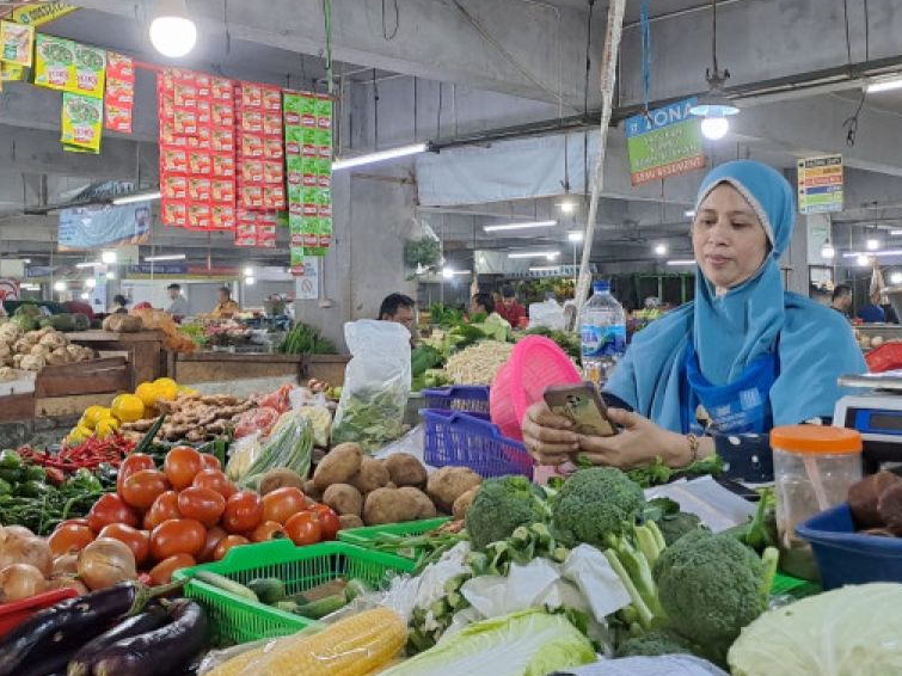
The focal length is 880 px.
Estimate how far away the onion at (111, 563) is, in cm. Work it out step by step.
Edge pixels: (77, 563), (136, 563)
True size ≈ 17.3 cm
Size in the image = 136 - 77 = 59 px
Distance = focal length * true size / size in the image = 880 * 17.3 / 59 = 258.0 cm
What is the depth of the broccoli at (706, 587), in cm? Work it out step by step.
Edge pixels: (745, 544), (671, 631)
True size ≈ 14.7 cm
Size in the image = sqrt((745 - 671)^2 + (631 - 544)^2) = 114 px
Distance = focal length * true size / size in the image = 880 * 14.7 / 114 = 113.5 cm
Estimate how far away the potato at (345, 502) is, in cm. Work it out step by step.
Edge pixels: (321, 499), (364, 499)
True size ≈ 15.6 cm
Size in the image = 364 - 321 = 43 px
Distance = focal length * true size / size in the image = 880 * 15.6 / 43 = 319.3 cm
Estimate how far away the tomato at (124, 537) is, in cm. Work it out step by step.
Edge pixels: (100, 530), (148, 563)
True size ≈ 18.3 cm
Size in the image = sqrt((148 - 100)^2 + (563 - 530)^2) = 58 px
Distance = focal length * true size / size in the image = 880 * 18.3 / 58 = 277.7 cm
